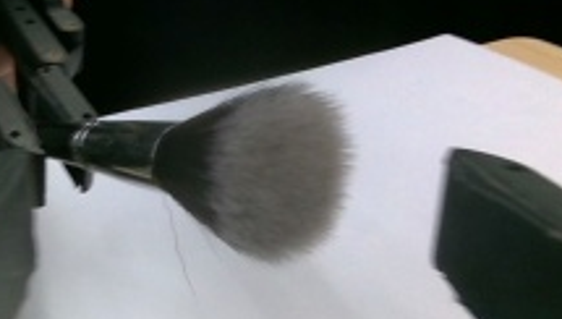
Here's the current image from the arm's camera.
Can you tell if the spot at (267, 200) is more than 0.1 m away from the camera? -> no
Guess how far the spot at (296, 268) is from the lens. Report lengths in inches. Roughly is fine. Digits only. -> 14
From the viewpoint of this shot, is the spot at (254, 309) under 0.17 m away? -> no
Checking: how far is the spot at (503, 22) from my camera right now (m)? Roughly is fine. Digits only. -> 1.45
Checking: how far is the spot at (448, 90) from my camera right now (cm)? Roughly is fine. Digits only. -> 55
